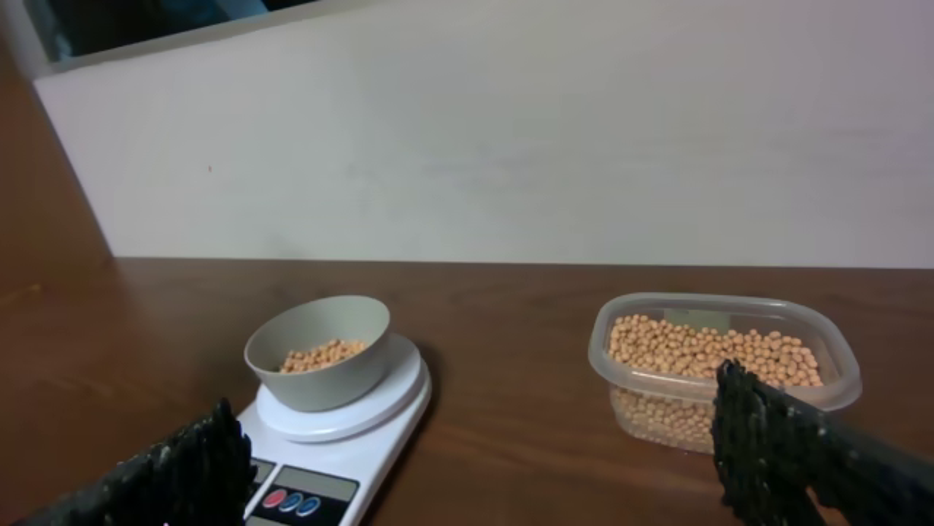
In the gripper's forward direction, the gap from the tips to the scale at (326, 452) measures 18.7 centimeters.
Pointing the fingers straight at the scale calls for a shift of 10.2 centimeters left and 20.4 centimeters down.
Seen from the wrist camera, the bowl at (342, 316) is offset from the fingertips by 11.6 centimeters left.
Measured along the approach axis, the fingertips are short of the bowl at (342, 316) by 31.2 centimeters.
